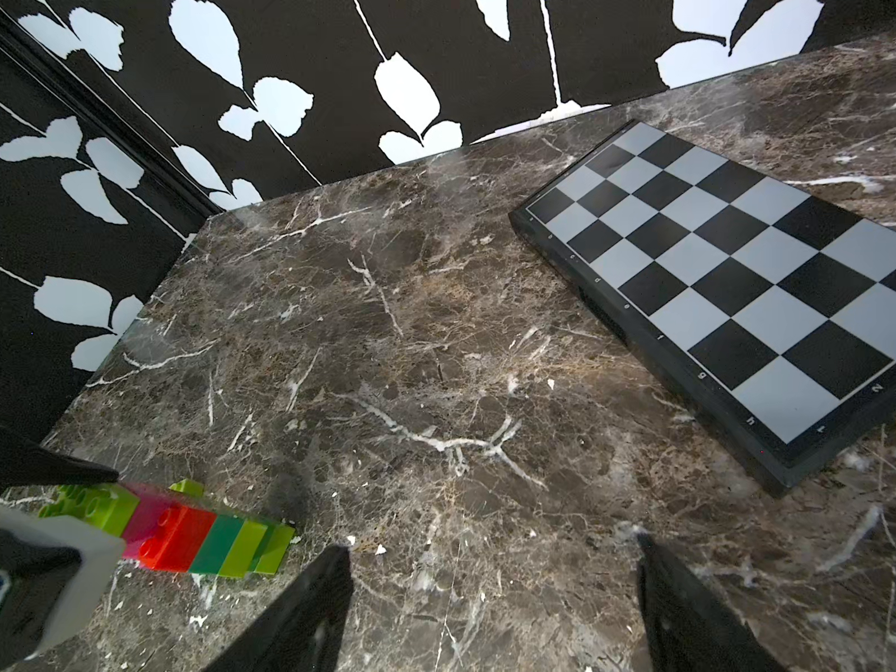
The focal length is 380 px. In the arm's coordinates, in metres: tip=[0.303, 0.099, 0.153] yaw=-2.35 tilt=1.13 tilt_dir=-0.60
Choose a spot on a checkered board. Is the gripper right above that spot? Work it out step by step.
Checkered board: at (792, 313)
Spot straight below the gripper: (590, 605)
Gap right in the picture ≈ 0.137 m
Gap up in the picture ≈ 0.124 m
Picture right, in the arm's axes = (cos(yaw), sin(yaw)) = (cos(-2.35), sin(-2.35)) = (-0.703, -0.711)
Picture up, in the arm's axes = (-sin(yaw), cos(yaw)) = (0.711, -0.703)
Move = gap right × picture right + gap up × picture up = 0.137 × (-0.703, -0.711) + 0.124 × (0.711, -0.703) = (-0.008, -0.185) m
Target = tip + move = (0.303, 0.099) + (-0.008, -0.185) = (0.295, -0.086) m
Length of the move = √((-0.008)² + (-0.185)²) = 0.185 m
Lined up (within 0.02 m)? 0.185 ≥ 0.02, so no
